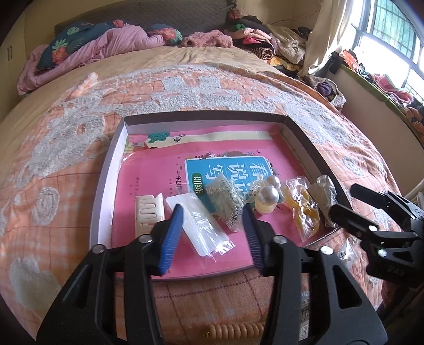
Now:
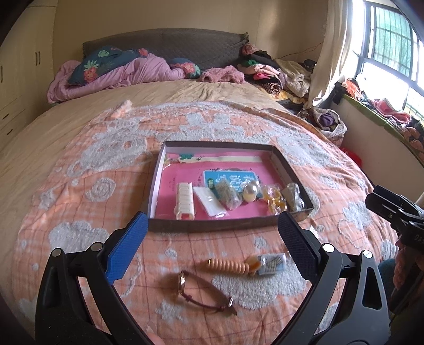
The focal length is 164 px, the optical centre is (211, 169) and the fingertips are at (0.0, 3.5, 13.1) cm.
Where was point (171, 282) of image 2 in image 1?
out of view
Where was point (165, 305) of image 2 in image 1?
out of view
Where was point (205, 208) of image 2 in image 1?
[190, 239]
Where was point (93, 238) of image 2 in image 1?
[45, 287]
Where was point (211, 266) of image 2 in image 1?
[211, 336]
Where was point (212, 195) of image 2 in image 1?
[201, 210]
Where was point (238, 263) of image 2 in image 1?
[253, 323]
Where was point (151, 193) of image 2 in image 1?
[96, 210]
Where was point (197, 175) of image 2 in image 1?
[175, 169]
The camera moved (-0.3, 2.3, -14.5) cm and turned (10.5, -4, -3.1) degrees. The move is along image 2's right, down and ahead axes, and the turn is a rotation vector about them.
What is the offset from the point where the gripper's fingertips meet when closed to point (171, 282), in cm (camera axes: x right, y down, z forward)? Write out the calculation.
Same point in image 1: out of view, so can't triangulate
Estimated depth ≈ 18.4 cm
Right of the camera ≈ -5.6 cm
Down from the camera ≈ 16.0 cm
Offset = (right, down, depth) - fingertips = (-5.6, 16.0, 18.4) - (0.0, 3.5, 13.1) = (-5.6, 12.5, 5.3) cm
Between the fingers? no
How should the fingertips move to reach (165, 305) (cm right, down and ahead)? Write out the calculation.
Same point in image 1: out of view, so can't triangulate
Estimated depth ≈ 15.6 cm
Right of the camera ≈ -6.2 cm
Down from the camera ≈ 18.4 cm
Offset = (right, down, depth) - fingertips = (-6.2, 18.4, 15.6) - (0.0, 3.5, 13.1) = (-6.2, 14.9, 2.5) cm
Between the fingers? no
